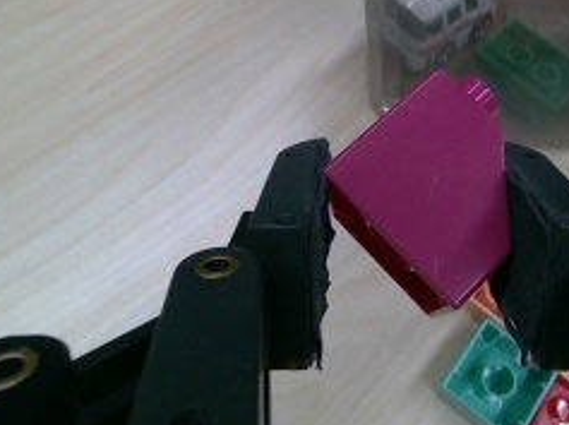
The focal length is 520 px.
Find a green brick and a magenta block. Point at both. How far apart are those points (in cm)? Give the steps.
Green brick: pixel (498, 380), depth ~ 19.6 cm
Magenta block: pixel (418, 200), depth ~ 9.1 cm
Difference in the image plane ~ 8.7 cm
Depth difference = 19.6 - 9.1 = 10.5 cm
Total distance = sqrt(difference in the image plane**2 + depth difference**2) = sqrt(8.7**2 + 10.5**2) = 13.6 cm
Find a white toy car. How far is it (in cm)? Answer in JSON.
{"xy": [438, 20], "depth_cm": 18.0}
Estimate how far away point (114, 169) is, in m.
0.251
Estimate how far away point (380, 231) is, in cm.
8.9
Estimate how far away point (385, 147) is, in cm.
9.4
